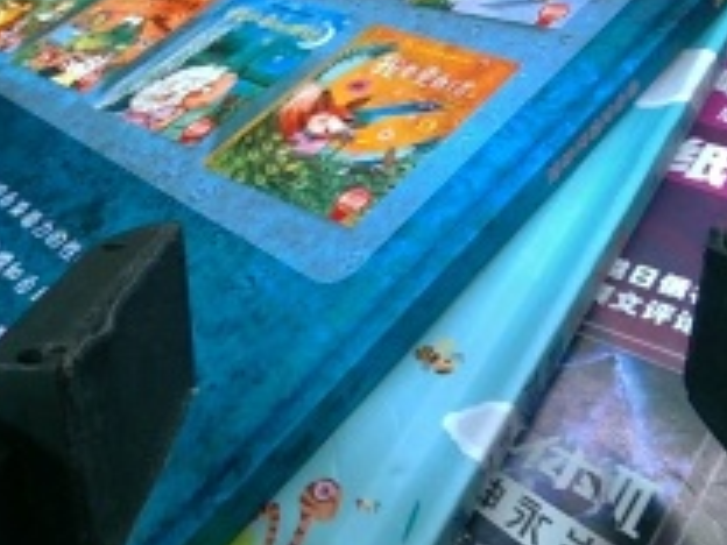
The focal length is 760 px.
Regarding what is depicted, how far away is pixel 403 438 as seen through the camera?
0.362ft

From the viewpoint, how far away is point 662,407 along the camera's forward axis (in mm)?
122

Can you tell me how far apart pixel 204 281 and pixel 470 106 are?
0.060 m

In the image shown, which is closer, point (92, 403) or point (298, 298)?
point (92, 403)

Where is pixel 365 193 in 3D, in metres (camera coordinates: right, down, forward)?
(0.000, -0.014, 0.136)

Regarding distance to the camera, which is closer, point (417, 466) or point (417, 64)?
point (417, 466)

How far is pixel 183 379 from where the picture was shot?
9.2cm

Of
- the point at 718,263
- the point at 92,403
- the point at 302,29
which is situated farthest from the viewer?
the point at 302,29

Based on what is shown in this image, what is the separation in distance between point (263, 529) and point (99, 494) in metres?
0.041

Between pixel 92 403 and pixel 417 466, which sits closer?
pixel 92 403

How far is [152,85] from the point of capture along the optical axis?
17.8cm

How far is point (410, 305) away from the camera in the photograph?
11.8 centimetres

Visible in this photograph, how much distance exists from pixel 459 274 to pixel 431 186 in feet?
0.062

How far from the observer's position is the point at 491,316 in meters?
0.120

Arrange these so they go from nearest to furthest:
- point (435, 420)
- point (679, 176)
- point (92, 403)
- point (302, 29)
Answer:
1. point (92, 403)
2. point (435, 420)
3. point (679, 176)
4. point (302, 29)

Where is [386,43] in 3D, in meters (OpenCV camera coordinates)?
(0.005, -0.050, 0.166)

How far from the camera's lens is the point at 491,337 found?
11.8 centimetres

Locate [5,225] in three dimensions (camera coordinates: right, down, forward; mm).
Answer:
(-74, -10, 158)

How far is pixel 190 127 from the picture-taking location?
0.537ft

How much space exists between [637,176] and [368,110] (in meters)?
0.053

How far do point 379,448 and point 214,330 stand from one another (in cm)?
3.2

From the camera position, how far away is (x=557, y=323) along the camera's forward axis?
0.118 meters

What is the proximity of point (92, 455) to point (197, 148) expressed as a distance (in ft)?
0.329
